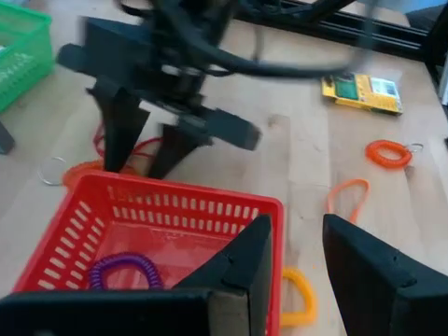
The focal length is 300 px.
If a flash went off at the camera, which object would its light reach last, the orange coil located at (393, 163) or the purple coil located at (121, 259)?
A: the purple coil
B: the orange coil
B
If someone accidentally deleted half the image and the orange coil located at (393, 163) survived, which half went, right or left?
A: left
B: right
A
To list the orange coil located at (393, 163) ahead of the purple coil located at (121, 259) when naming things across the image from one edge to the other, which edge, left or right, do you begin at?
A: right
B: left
A
